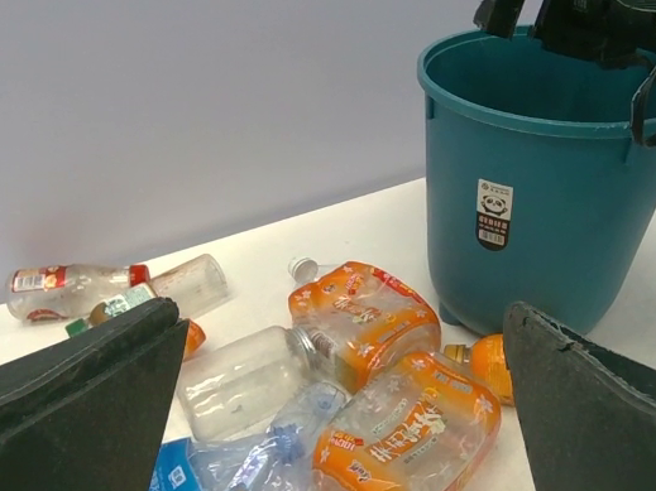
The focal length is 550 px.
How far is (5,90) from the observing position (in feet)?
1.848

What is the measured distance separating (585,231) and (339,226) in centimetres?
37.8

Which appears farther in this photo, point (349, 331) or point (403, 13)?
point (403, 13)

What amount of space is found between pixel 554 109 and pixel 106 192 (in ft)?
1.711

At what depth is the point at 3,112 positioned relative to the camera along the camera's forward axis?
0.573 meters

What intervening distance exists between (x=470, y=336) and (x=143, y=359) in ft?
1.651

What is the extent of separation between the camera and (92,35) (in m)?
0.569

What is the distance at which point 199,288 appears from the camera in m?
0.637

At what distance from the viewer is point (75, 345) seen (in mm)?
108

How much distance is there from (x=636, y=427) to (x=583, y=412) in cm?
1.9

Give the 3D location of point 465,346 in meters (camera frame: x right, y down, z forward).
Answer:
(0.134, 0.098, 0.524)

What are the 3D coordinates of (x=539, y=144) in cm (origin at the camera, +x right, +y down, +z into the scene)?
(15.4, -7.4, 39.0)

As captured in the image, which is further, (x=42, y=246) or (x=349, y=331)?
(x=42, y=246)

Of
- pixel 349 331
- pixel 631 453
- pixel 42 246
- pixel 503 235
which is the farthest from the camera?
pixel 42 246

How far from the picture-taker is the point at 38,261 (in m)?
0.674

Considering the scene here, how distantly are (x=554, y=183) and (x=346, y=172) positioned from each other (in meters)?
0.418

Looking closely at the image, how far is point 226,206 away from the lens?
74.3 centimetres

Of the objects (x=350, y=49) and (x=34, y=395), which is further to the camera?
(x=350, y=49)

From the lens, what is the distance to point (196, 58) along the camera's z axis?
623mm

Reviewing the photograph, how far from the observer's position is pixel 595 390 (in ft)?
0.287

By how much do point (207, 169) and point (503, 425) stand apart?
0.459 m

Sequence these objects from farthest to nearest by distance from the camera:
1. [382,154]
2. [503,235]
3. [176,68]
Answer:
[382,154], [176,68], [503,235]

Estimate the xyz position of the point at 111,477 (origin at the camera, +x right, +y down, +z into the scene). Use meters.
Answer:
(-0.043, 0.046, 0.110)
